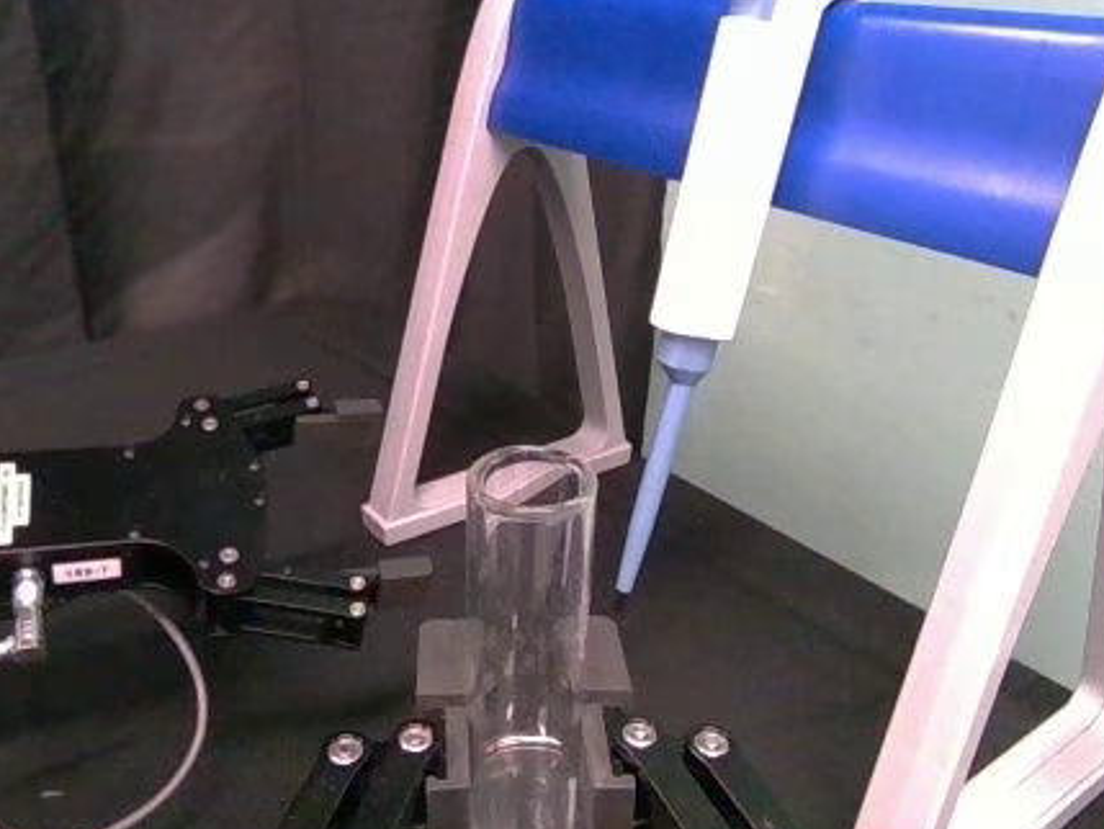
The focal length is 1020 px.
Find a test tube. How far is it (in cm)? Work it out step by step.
Pixel: (536, 493)
Edges: (482, 650), (585, 653)
Size in the image = √((585 − 482)² + (653 − 650)²) = 103 px
Actual size ≈ 1.5 cm
Depth = focal length × actual size / size in the image = 1020 × 1.5 / 103 = 14.9 cm
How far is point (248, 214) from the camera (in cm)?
80.3
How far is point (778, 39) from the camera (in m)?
0.32
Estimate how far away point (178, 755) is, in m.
0.39
